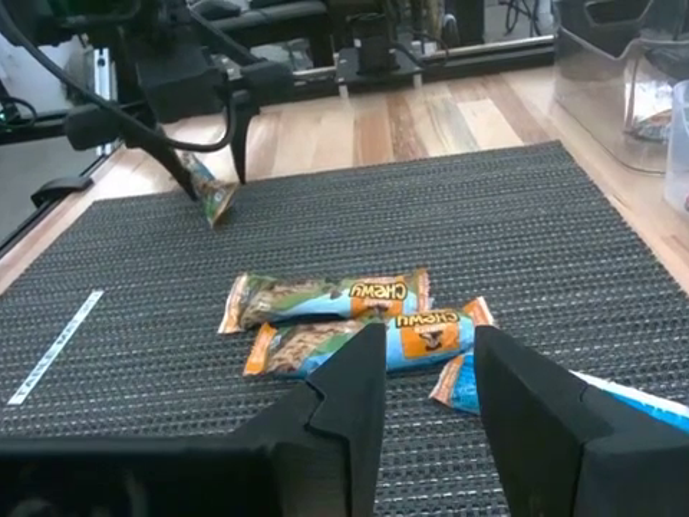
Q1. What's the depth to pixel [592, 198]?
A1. Maybe 357 millimeters.

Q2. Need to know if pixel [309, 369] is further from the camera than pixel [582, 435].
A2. yep

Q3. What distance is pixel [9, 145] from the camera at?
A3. Roughly 768 millimeters from the viewpoint.

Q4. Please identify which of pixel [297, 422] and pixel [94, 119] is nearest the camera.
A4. Pixel [297, 422], it seems.

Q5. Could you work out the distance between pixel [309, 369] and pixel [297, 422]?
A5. Around 190 millimeters.

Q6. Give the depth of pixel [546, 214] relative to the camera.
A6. 350 millimeters from the camera.

